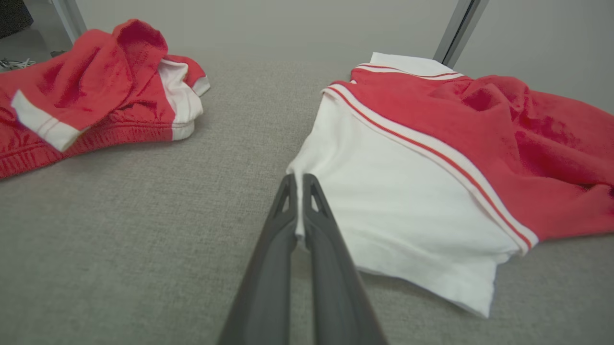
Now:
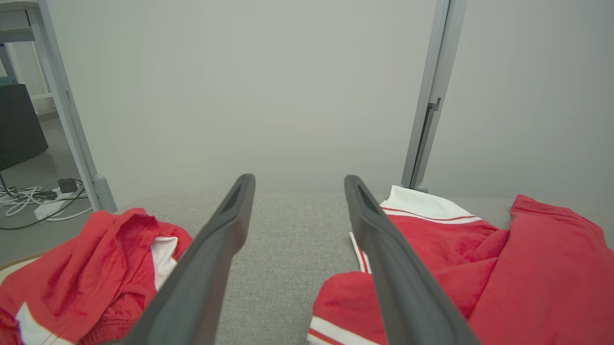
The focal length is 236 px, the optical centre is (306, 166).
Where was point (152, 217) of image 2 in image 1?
[158, 33]
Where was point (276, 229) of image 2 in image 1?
[295, 79]
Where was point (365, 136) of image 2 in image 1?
[397, 12]
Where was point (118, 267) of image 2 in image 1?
[123, 78]
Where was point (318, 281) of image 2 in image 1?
hidden
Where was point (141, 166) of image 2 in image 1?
hidden
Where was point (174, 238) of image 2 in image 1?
[184, 65]
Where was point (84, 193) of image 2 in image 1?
hidden
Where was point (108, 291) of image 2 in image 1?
[114, 96]
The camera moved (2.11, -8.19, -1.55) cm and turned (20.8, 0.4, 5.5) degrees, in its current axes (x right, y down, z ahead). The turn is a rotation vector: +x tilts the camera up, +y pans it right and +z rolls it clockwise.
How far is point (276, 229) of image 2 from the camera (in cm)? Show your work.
Same point in image 1: (295, 79)
Lens distortion: small
Corrected for the turn = (295, 79) rotated by (-20.8, -0.4, -5.5) degrees = (290, 170)
Parallax in y = 170 - 229 = -59 px
Pixels from centre = 170 - 166 = 4 px
Depth = (focal length * move down - pixels from centre * move ahead) / parallax = (236 * (-8.19) - 4 * (-1.55)) / (-59) = (-1932.84 - (-6.2)) / (-59) = -1926.64 / (-59) = 32.7 cm
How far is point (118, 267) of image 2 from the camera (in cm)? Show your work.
Same point in image 1: (123, 78)
Lens distortion: too large to triangulate
Depth ~ 21.7 cm
